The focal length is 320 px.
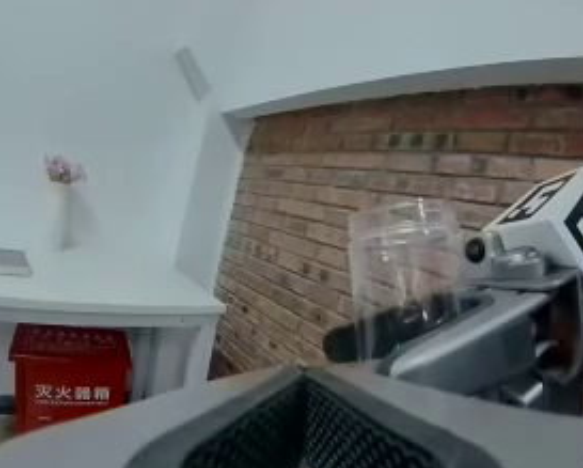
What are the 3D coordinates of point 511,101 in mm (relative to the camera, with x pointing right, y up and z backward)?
(493, 295, -601)

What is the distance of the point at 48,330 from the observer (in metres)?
0.871

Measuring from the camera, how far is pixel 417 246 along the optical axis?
0.142m

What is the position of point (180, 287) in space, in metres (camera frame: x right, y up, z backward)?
(-0.365, -0.177, -1.030)

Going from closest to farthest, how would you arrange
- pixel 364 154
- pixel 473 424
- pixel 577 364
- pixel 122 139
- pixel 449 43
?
1. pixel 473 424
2. pixel 577 364
3. pixel 449 43
4. pixel 364 154
5. pixel 122 139

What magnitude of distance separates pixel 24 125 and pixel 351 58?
113.8cm

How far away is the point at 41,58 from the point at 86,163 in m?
0.431

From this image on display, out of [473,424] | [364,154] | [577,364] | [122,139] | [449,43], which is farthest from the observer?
[122,139]

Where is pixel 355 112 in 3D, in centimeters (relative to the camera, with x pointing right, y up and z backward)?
(19.6, 37.4, -93.6)

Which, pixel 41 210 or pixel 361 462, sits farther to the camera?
pixel 41 210

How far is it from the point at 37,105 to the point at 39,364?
879mm

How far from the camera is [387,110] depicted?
2.786ft

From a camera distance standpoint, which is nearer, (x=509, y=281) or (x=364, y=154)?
(x=509, y=281)

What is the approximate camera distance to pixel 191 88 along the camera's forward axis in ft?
4.291

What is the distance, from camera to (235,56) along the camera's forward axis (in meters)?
1.269

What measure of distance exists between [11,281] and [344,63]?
1.039m

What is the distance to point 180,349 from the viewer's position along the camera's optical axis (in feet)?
4.485

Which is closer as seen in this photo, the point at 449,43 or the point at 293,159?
the point at 449,43

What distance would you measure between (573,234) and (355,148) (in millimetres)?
820

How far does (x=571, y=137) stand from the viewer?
0.509 m

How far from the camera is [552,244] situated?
5.86 inches

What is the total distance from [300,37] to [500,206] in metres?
0.819

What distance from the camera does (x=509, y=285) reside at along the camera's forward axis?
0.157 m
